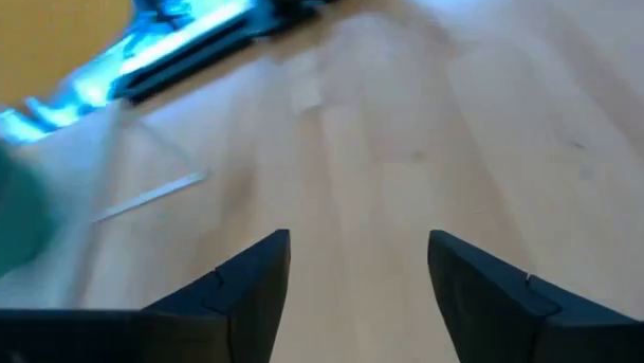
Prompt: Let me check the distance from the spot at pixel (288, 72) to the spot at pixel (426, 129). Answer in m. Just the number.
Response: 0.235

Prompt: Depth estimate for the spot at pixel (343, 134), please. Answer in m. Just the number.
Response: 0.380

Prompt: Which is further off, the spot at pixel (108, 250) or the spot at pixel (426, 129)?
Response: spot at pixel (108, 250)

Prompt: Are the camera and the spot at pixel (610, 247) separated by more than 0.09 m?
Response: yes

Prompt: The spot at pixel (288, 72) or the spot at pixel (351, 358): which one is nearer the camera?
Response: spot at pixel (351, 358)

Prompt: Give me the depth of the spot at pixel (176, 132). Answer in m. Just the number.
Response: 0.534

